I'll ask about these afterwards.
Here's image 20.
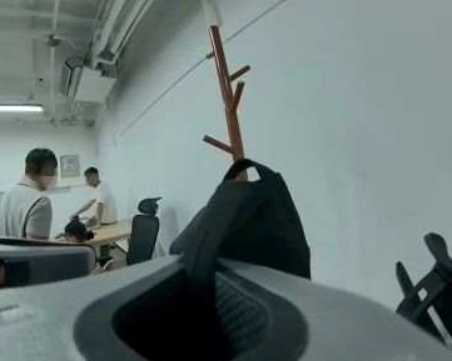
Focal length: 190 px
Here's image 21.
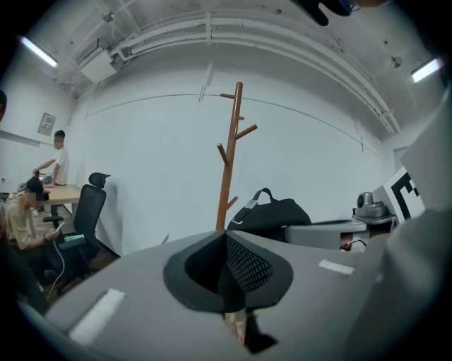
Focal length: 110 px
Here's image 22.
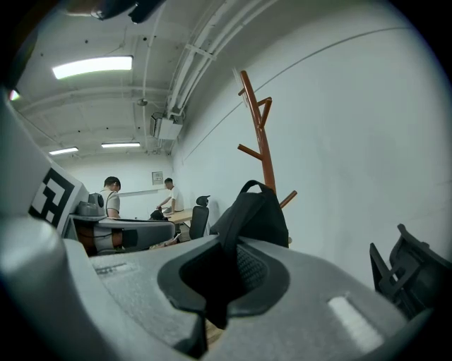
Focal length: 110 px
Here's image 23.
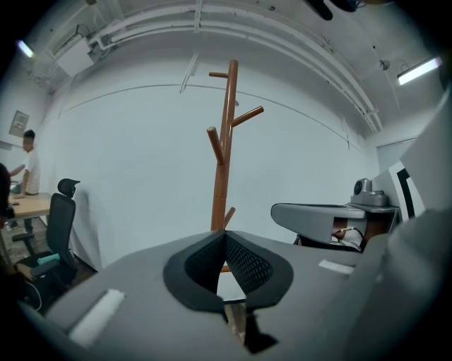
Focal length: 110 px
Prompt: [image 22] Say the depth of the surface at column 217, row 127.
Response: 56.6 in

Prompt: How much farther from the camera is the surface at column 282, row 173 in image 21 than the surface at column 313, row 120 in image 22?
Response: 14.5 in

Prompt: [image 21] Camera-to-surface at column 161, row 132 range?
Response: 36.8 in

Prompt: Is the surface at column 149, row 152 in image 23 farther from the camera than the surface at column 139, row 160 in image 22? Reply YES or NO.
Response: NO

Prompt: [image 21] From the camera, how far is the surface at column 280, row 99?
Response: 37.2 in

